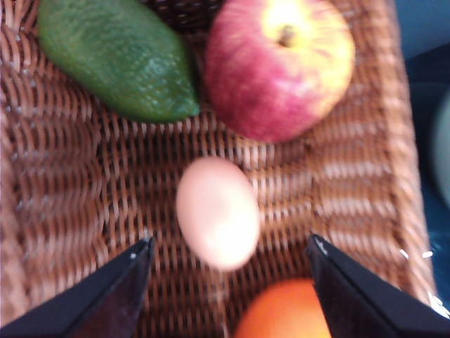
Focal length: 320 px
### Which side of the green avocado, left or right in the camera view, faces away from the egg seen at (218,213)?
left

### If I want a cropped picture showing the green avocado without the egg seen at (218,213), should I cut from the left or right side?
right

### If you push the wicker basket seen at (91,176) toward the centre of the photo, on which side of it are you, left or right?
left

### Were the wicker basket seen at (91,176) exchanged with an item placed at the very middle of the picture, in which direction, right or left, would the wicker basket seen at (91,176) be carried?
right

